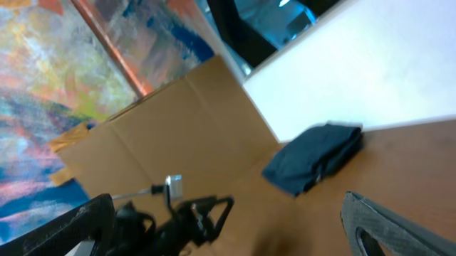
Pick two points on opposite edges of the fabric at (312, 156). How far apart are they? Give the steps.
Physical span ≈ 29.4 cm
Opposite edges: (276, 184), (353, 126)
Span in pixels = √((353 − 276)² + (184 − 126)²) = 96 px
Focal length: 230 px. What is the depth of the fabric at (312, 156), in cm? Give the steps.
Distance from the camera = focal length × physical span ÷ span in pixels = 230 × 29.4 ÷ 96 = 70.4 cm
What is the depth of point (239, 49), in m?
1.065
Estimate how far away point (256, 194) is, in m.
0.818
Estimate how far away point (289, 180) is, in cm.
69.9
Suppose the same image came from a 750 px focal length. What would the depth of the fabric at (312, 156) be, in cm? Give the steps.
Distance from the camera = focal length × physical span ÷ span in pixels = 750 × 29.4 ÷ 96 = 229.7 cm
